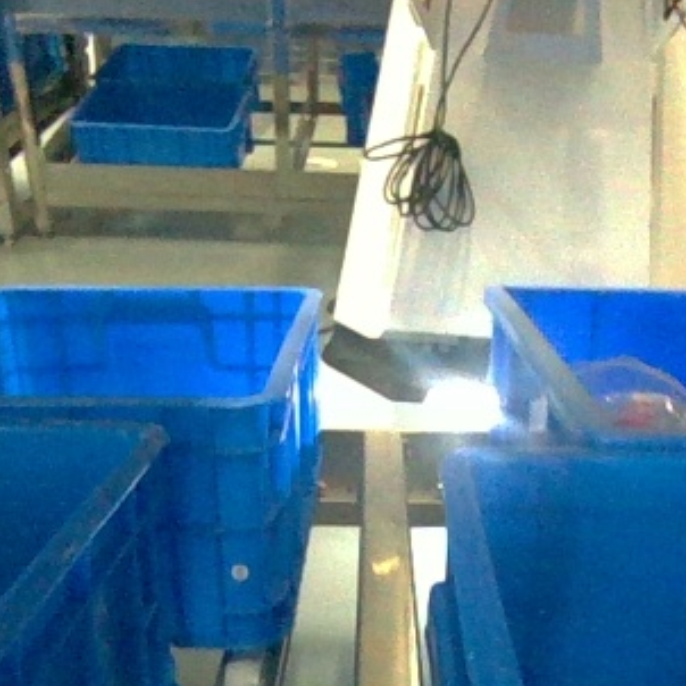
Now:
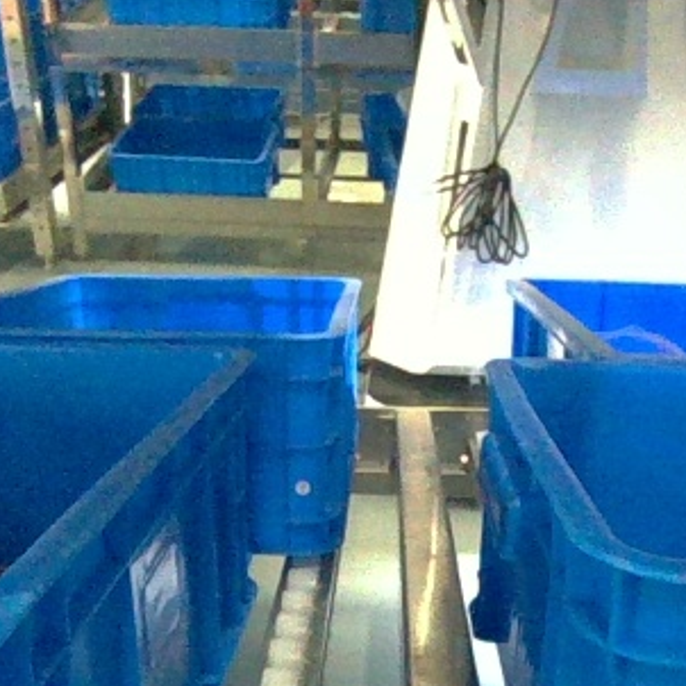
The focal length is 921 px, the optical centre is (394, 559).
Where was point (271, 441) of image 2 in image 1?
[199, 522]
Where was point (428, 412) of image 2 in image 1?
[397, 433]
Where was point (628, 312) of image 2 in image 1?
[619, 334]
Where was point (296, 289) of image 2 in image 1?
[251, 302]
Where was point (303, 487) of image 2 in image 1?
[240, 572]
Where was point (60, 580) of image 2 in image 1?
out of view
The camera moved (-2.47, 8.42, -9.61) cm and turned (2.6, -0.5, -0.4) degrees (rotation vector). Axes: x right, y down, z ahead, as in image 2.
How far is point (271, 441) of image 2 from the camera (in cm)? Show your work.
Match in image 1: (199, 522)
Lens distortion: small
With the camera's turn undone = (199, 522) rotated by (-2.6, 0.5, 0.4) degrees = (208, 563)
Shift in y = 563 - 441 = 122 px
Pixels from centre = 563 - 559 = 4 px
Depth = (focal length × move down - pixels from centre × move ahead) / shift = (921 × 8.42 - 4 × (-9.61)) / 122 = (7754.82 - (-38.44)) / 122 = 7793.26 / 122 = 63.9 cm
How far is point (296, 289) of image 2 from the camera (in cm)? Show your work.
Match in image 1: (251, 302)
Lens distortion: small
With the camera's turn undone = (251, 302) rotated by (-2.6, 0.5, 0.4) degrees = (262, 346)
Shift in y = 346 - 289 = 57 px
Pixels from centre = 346 - 559 = -213 px
Depth = (focal length × move down - pixels from centre × move ahead) / shift = (921 × 8.42 - (-213) × (-9.61)) / 57 = (7754.82 - 2046.93) / 57 = 5707.89 / 57 = 100.1 cm
